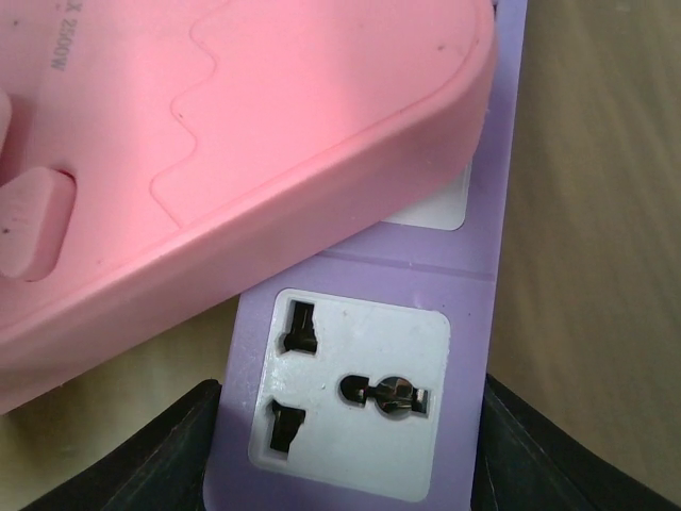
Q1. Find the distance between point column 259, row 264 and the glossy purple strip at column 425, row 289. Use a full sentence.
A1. The Euclidean distance from point column 259, row 264 to the glossy purple strip at column 425, row 289 measures 30 mm.

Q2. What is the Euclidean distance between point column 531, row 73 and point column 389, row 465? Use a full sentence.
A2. The 3D distance between point column 531, row 73 and point column 389, row 465 comes to 120 mm.

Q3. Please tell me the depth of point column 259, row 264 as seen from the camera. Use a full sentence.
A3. As far as I can tell, point column 259, row 264 is 67 mm from the camera.

